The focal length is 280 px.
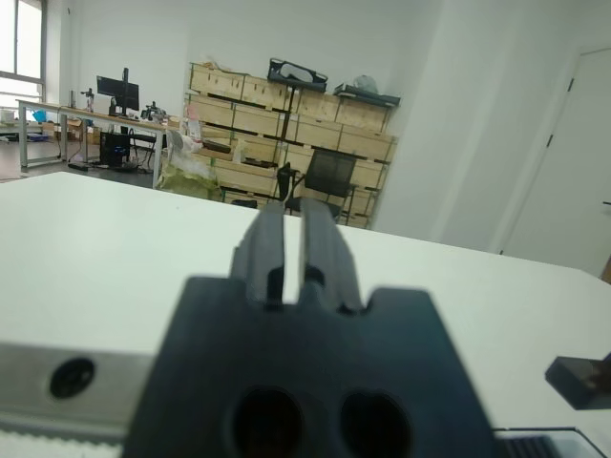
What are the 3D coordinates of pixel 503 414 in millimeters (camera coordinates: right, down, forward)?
(174, 151, 225)

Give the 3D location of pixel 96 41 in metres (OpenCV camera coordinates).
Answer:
(-2.600, -2.536, 3.688)

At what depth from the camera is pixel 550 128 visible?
2118 millimetres

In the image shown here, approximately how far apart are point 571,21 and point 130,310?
3.235 meters

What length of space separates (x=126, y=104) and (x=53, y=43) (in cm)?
188.1

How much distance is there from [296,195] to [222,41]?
1.776 m

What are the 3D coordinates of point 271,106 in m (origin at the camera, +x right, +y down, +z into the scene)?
(-0.195, -1.238, 2.793)

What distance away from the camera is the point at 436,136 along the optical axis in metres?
2.397

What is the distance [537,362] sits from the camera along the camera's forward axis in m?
0.307

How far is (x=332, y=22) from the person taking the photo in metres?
2.857

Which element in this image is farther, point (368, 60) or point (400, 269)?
point (368, 60)

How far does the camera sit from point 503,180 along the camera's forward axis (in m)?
2.296

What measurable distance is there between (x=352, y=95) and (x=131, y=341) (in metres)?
2.857

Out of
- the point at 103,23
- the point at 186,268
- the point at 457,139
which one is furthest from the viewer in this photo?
the point at 103,23

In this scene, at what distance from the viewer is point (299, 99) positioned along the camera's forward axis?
109.36 inches

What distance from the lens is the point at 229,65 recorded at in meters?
2.941

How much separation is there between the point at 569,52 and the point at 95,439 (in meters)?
3.186

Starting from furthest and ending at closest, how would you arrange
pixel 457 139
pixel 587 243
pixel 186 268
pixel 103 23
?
pixel 103 23 → pixel 457 139 → pixel 587 243 → pixel 186 268

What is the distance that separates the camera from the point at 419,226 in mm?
2554

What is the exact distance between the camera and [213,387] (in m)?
0.042

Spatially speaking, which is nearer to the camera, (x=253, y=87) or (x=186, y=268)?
(x=186, y=268)

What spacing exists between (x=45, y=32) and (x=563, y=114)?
19.564 feet

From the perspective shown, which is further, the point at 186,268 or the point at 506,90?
the point at 506,90
